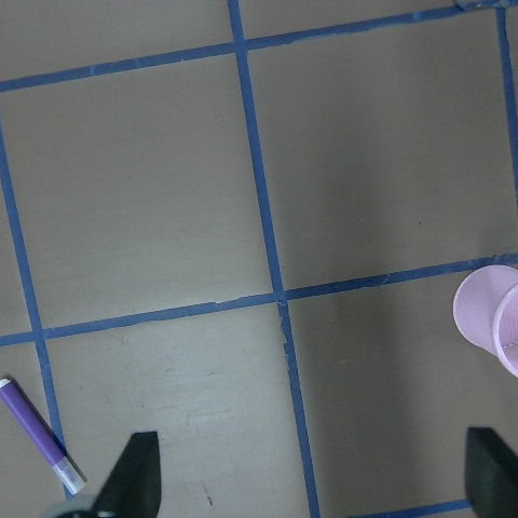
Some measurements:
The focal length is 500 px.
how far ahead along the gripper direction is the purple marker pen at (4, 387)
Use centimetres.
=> 31
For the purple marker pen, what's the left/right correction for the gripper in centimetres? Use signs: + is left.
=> 27
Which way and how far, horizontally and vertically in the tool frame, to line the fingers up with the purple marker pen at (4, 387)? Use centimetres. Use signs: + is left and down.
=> [27, 10]
